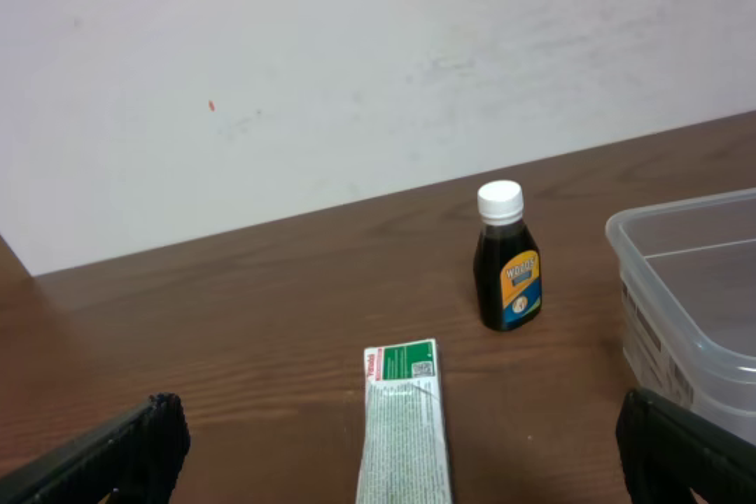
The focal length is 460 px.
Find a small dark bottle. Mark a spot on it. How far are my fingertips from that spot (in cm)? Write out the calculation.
Where the fingertips would meet: at (386, 414), depth ~ 9.5 cm
Small dark bottle: at (507, 252), depth ~ 31.6 cm
Forward = object depth - fingertip depth = 31.6 - 9.5 = 22.1 cm
Right of the fingertips ~ 8.2 cm
Down from the fingertips ~ -3.4 cm
Distance = sqrt(forward**2 + right**2 + down**2) = sqrt(22.1**2 + 8.2**2 + (-3.4)**2) = 23.8 cm
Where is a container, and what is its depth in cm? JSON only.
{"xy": [728, 254], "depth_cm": 27.8}
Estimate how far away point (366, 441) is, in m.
0.255
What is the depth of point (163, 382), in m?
0.390
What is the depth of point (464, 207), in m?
0.542
